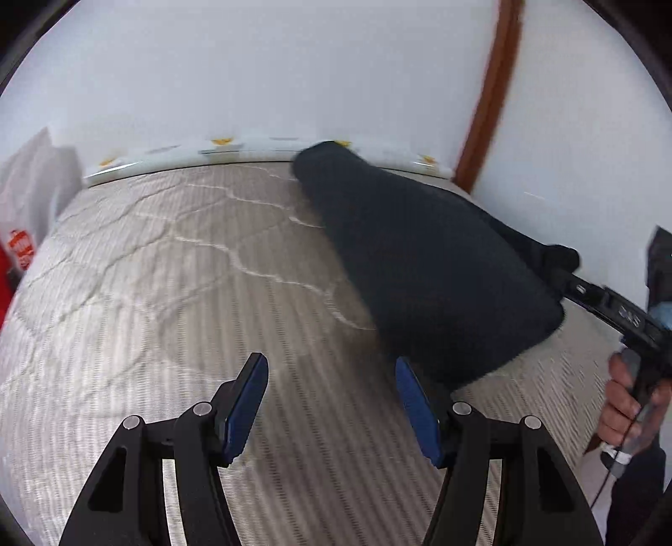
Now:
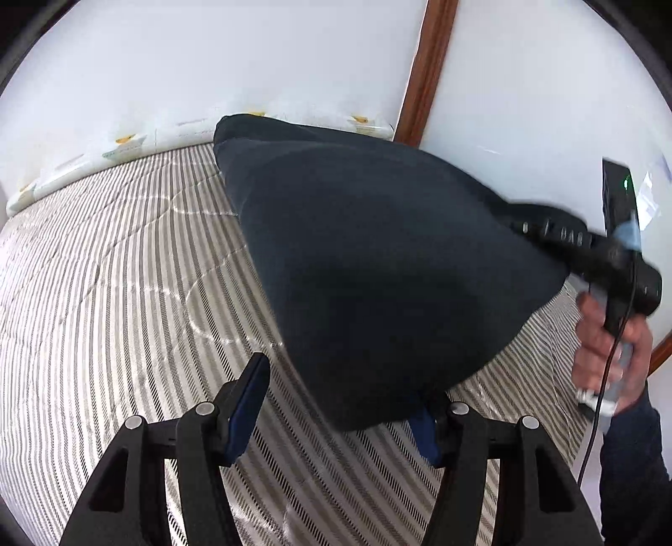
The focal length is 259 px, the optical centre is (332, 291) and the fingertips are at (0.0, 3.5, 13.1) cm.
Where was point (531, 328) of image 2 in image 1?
[554, 366]
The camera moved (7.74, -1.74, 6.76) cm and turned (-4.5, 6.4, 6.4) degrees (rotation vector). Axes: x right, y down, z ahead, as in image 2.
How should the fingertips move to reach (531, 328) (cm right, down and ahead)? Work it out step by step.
Match in image 1: (554, 366)
Lens distortion: too large to triangulate
Estimated depth ≈ 20.4 cm
Right of the camera ≈ 20.3 cm
Down from the camera ≈ 3.8 cm
Offset = (right, down, depth) - fingertips = (20.3, 3.8, 20.4) - (0.0, 3.5, 13.1) = (20.3, 0.3, 7.3) cm
Is that point where the fingertips would close? no
